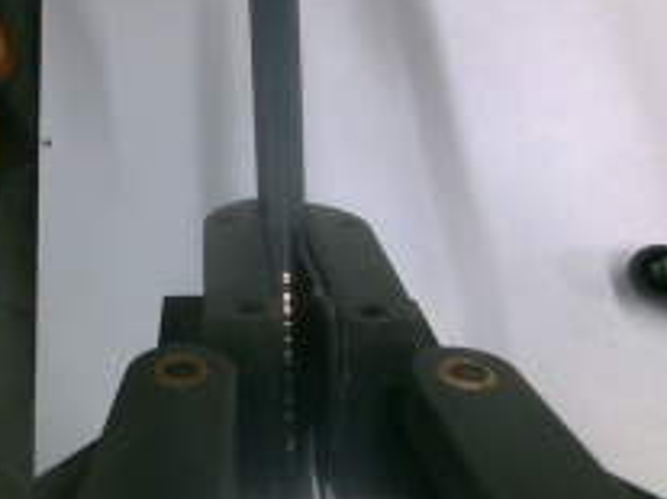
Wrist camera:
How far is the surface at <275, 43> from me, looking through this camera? 9.6 cm
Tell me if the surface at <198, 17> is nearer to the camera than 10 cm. no
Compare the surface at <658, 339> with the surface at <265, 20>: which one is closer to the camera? the surface at <265, 20>
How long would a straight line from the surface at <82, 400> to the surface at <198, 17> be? 10.2 cm
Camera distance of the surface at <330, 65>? 17.7 cm
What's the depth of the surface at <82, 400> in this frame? 15.3 cm
